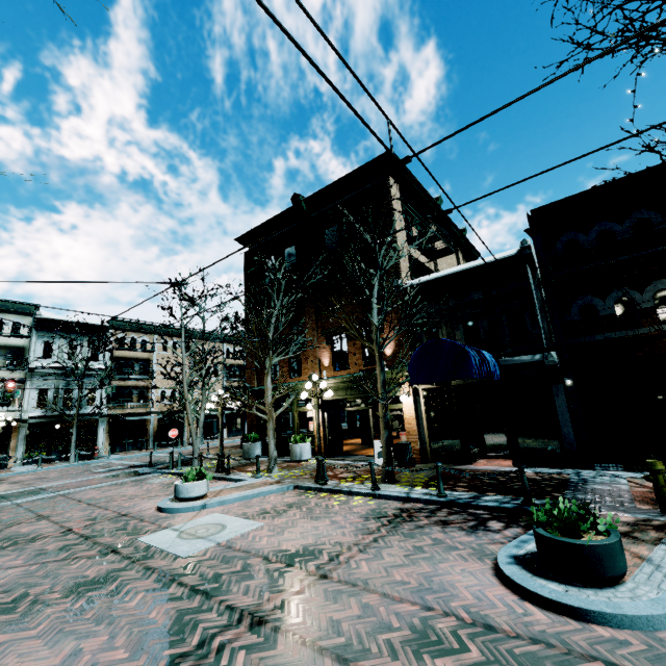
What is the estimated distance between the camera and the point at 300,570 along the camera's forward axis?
5559 millimetres

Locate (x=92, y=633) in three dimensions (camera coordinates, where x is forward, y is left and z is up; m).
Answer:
(4.31, 3.12, -3.88)

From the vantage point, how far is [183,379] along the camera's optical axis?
17.5 metres

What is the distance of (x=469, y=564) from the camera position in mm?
5340

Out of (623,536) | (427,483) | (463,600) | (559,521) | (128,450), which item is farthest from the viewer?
(128,450)

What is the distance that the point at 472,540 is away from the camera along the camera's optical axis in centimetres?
623

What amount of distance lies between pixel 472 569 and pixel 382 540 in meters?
1.86

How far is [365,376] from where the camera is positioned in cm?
1526

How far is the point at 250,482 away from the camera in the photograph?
1232cm

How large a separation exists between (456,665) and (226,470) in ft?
41.4

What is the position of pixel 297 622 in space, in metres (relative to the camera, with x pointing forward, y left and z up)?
(4.20, 0.45, -3.66)

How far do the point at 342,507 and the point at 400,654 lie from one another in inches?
216

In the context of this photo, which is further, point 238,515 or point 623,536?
point 238,515

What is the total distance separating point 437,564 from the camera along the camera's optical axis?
17.8 feet

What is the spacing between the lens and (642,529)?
19.3 ft

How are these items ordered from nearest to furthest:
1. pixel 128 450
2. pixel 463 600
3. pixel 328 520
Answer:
pixel 463 600
pixel 328 520
pixel 128 450

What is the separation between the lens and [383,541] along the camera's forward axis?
648 cm

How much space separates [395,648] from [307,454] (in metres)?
13.0

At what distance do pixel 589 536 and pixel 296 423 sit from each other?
1460 centimetres

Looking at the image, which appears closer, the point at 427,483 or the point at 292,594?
the point at 292,594

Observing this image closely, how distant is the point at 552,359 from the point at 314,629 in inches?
415

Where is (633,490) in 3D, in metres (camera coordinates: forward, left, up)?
(8.08, -7.28, -3.82)

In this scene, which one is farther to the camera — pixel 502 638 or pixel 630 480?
pixel 630 480
